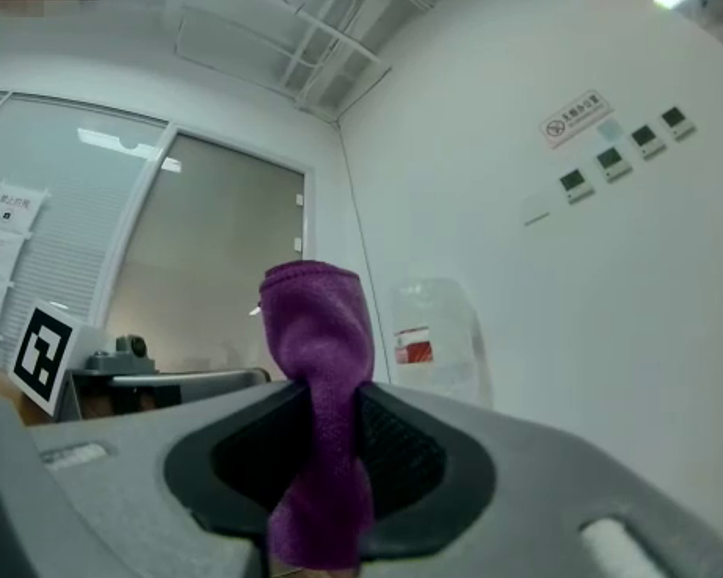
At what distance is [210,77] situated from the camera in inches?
48.53

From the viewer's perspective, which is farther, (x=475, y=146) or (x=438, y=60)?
(x=438, y=60)

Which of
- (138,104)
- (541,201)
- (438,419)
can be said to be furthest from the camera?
(138,104)

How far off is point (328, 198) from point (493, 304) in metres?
1.275

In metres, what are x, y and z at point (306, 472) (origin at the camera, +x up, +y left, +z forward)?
(-0.087, 0.023, 0.095)

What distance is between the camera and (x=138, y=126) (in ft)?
2.760

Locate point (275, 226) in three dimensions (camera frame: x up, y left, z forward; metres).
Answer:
(0.369, 0.510, 1.303)

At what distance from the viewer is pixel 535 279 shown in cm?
66.6

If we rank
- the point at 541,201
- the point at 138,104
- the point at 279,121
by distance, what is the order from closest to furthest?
the point at 541,201 < the point at 138,104 < the point at 279,121

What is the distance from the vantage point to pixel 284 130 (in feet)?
5.065

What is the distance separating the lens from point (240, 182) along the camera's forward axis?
1.233 m

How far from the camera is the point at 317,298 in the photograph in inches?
4.12

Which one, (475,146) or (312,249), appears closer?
(475,146)

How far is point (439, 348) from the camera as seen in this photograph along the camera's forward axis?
643 mm

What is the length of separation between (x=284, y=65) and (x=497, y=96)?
1971 millimetres

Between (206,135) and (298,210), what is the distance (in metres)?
0.795

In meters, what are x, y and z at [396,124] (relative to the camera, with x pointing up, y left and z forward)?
(1.022, -0.238, 1.270)

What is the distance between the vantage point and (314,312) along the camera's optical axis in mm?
104

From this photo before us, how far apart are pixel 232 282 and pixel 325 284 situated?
1.136m

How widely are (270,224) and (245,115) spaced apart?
979 mm

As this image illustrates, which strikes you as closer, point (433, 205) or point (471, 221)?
point (471, 221)

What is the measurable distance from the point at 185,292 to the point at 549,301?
1.390 metres

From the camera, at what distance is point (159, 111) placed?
0.921m
